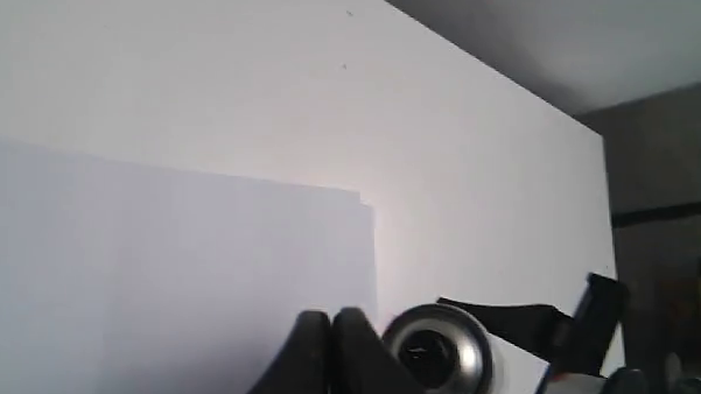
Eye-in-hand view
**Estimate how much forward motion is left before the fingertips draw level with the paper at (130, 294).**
0.181 meters

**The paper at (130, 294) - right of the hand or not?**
No

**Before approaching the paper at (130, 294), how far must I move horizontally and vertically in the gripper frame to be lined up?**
0.109 meters left, then 0.077 meters down

